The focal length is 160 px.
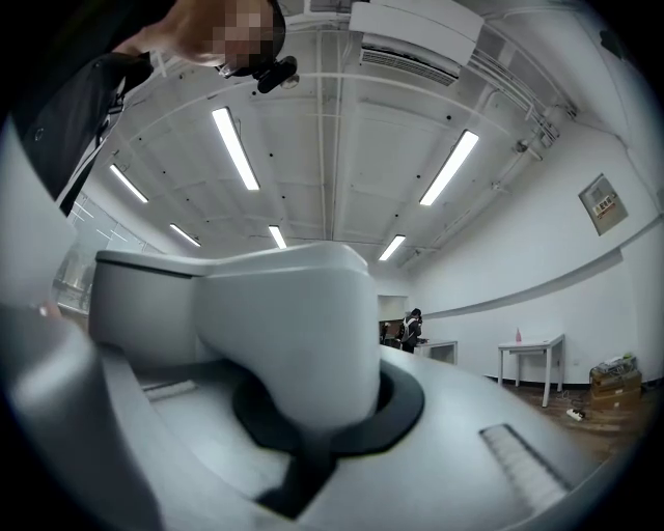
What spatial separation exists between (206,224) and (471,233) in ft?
23.097

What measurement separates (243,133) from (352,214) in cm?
247.1

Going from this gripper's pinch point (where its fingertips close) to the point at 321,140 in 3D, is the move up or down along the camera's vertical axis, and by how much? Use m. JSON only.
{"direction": "up", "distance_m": 1.629}

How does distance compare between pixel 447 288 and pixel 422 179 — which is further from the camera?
pixel 447 288

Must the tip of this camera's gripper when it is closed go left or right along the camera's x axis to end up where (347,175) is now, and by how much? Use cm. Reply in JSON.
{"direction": "right", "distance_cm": 17.5}

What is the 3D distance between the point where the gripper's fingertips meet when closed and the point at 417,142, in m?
2.518

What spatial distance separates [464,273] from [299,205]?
3718 millimetres

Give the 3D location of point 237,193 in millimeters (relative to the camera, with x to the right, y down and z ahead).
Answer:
(-2257, -1564, 3041)

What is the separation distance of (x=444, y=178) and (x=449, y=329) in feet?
10.265

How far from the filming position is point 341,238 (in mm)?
4125

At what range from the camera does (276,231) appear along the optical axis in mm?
2871

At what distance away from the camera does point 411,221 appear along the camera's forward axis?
3071mm

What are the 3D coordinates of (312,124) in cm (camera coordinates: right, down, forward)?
(-31.2, -182.2, 167.0)

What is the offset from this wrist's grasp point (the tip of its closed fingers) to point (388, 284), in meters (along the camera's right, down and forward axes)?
(1.655, 0.662, 4.650)

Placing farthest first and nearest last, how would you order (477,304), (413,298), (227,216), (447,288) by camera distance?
(413,298) > (227,216) > (447,288) > (477,304)

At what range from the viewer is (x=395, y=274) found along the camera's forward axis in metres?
4.882

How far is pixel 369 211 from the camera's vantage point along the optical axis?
3090 millimetres

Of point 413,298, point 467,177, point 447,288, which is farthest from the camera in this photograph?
point 413,298

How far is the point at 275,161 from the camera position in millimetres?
2233

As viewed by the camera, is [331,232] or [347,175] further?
[331,232]

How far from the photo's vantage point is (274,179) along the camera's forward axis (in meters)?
2.596

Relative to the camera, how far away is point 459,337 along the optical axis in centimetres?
257.6

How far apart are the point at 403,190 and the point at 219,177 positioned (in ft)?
11.957

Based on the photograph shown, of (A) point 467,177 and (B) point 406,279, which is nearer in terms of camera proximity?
(A) point 467,177

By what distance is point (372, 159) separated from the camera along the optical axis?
2029mm

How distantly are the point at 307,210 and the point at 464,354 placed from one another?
4.510 m

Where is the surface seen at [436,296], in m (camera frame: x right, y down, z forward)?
(2.495, 0.852, 3.472)
